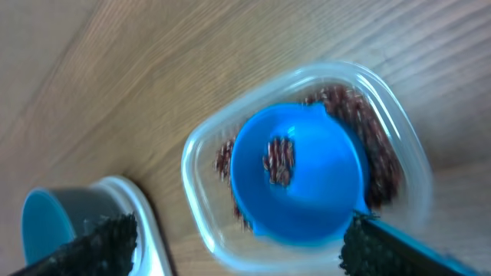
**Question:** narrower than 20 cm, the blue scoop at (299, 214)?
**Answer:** Yes.

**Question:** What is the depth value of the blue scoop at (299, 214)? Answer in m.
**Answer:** 0.182 m.

